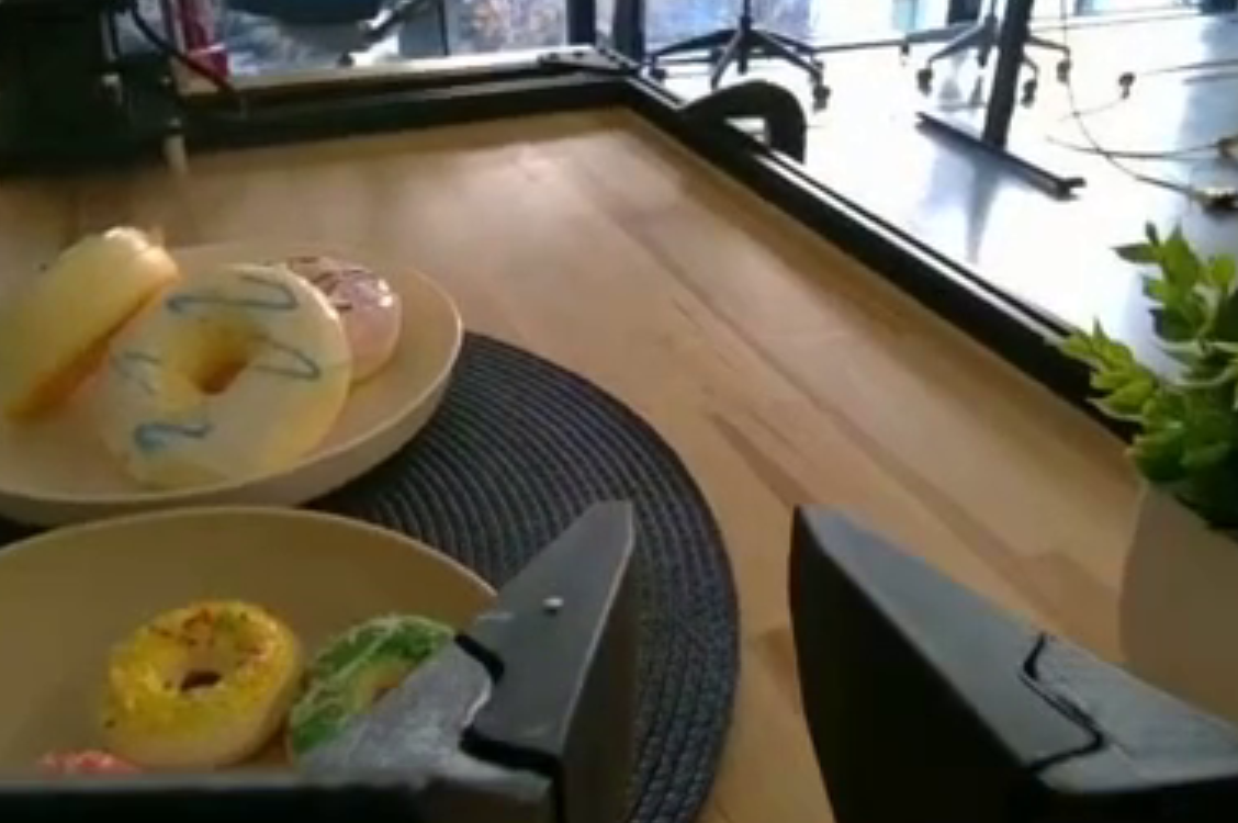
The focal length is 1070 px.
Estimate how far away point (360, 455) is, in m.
0.35
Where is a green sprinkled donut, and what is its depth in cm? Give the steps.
Location: (380, 653)
Opposite edges: (287, 724), (421, 617)
Size in pixels = √((421 - 287)² + (724 - 617)²) = 171 px
True size ≈ 4.0 cm
Distance = focal length × true size / size in pixels = 1070 × 4.0 / 171 = 25.0 cm
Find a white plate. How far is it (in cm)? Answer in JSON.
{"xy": [11, 478], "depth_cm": 35.0}
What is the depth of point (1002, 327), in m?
0.46
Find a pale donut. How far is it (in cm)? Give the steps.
Location: (225, 386)
Opposite edges: (92, 408), (348, 345)
Size in pixels = √((348 - 92)² + (408 - 345)²) = 264 px
True size ≈ 8.7 cm
Distance = focal length × true size / size in pixels = 1070 × 8.7 / 264 = 35.3 cm
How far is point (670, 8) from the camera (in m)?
3.74
